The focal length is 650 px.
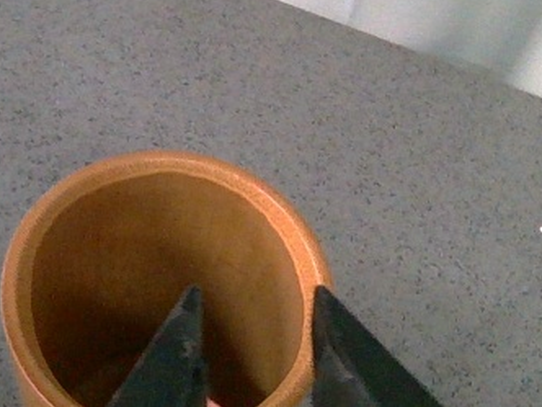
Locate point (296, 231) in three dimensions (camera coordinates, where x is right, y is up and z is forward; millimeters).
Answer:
(6, -6, 158)

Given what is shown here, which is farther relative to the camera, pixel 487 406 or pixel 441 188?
pixel 441 188

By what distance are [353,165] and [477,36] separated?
0.161 metres

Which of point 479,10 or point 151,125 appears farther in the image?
point 479,10

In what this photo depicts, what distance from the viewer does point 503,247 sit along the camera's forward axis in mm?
354

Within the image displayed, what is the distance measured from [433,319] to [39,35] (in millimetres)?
274

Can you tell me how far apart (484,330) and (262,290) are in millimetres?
176

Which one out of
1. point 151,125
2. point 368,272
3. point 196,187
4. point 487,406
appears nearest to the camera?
point 196,187

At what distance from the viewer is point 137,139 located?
1.128 ft

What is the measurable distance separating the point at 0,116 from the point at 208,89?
0.392ft

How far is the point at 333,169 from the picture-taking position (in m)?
0.361

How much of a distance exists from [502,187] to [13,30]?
0.301 metres

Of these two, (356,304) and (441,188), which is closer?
(356,304)

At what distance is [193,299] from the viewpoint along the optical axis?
0.097 m

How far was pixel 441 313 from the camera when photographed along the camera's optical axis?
32.0 centimetres

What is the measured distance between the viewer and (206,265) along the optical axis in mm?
193

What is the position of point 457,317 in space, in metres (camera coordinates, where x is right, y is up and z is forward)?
(0.086, -0.053, 0.321)

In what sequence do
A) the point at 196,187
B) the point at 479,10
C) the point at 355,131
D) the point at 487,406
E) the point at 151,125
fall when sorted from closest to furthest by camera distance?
the point at 196,187, the point at 487,406, the point at 151,125, the point at 355,131, the point at 479,10

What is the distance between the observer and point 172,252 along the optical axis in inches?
7.51

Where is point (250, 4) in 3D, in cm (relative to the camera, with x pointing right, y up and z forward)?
(-1.4, 13.8, 44.3)

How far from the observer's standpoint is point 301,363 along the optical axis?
14.4 cm

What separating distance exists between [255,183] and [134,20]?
281 millimetres

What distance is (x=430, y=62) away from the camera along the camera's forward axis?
44.2 cm
